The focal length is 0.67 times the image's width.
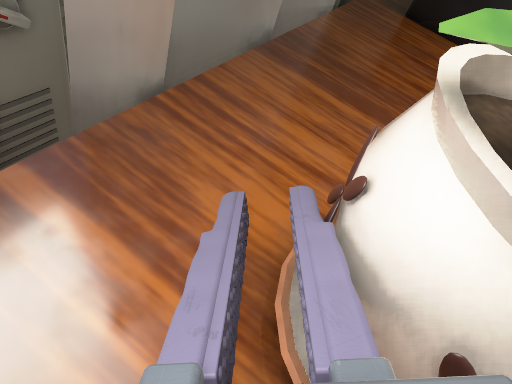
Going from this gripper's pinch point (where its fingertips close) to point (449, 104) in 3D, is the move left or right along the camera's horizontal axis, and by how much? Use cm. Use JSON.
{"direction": "right", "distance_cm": 4.4}

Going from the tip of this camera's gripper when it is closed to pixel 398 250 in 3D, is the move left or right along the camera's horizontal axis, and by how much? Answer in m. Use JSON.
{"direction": "right", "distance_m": 0.034}

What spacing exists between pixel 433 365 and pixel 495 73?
0.372ft

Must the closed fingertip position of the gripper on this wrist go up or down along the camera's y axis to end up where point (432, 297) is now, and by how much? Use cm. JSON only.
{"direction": "down", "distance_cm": 2.1}

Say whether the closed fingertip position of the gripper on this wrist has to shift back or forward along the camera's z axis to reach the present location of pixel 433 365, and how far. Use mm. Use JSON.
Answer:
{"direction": "back", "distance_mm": 76}

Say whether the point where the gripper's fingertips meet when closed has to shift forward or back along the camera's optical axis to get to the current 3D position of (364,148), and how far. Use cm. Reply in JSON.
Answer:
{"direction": "back", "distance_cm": 3.1}

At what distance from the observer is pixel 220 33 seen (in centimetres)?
41.7

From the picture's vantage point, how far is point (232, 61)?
1.122ft

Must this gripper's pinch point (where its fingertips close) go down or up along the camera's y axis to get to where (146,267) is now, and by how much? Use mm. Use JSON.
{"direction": "down", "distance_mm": 34}

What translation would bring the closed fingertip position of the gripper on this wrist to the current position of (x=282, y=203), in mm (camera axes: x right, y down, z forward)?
(12, 2, 72)

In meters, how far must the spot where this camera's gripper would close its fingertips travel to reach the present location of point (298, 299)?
0.05

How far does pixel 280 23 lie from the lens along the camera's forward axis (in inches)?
22.16

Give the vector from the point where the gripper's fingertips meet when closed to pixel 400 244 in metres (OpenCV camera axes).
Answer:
(0.034, 0.008, -0.071)

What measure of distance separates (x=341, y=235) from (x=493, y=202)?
5.8cm

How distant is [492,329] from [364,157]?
68mm

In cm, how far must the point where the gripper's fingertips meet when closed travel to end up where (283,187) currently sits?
8.4

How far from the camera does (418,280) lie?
3.59 inches

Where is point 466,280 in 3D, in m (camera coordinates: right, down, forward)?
(0.050, 0.021, 0.083)

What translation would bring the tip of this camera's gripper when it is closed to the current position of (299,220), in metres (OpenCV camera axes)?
(0.010, 0.005, -0.036)

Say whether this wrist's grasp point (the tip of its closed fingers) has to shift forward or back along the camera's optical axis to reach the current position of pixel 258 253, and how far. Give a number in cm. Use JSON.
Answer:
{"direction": "forward", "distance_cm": 4.1}
